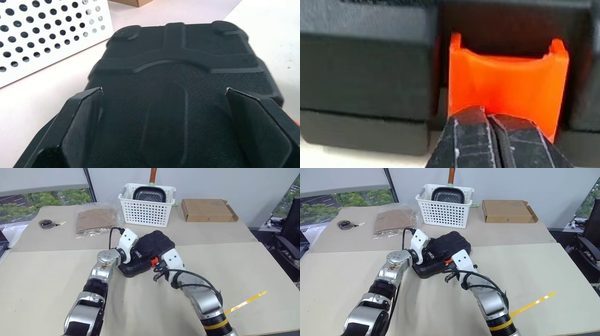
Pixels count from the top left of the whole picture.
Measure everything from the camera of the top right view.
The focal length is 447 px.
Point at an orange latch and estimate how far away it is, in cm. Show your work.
Position in the image: (506, 82)
Edge pixels: (447, 84), (565, 90)
Size in pixels = √((565 - 447)² + (90 - 84)²) = 118 px
Actual size ≈ 2.7 cm
Distance from the camera = focal length × actual size / size in pixels = 447 × 2.7 / 118 = 10.2 cm
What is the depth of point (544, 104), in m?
0.102
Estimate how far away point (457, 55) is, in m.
0.101
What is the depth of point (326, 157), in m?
0.143
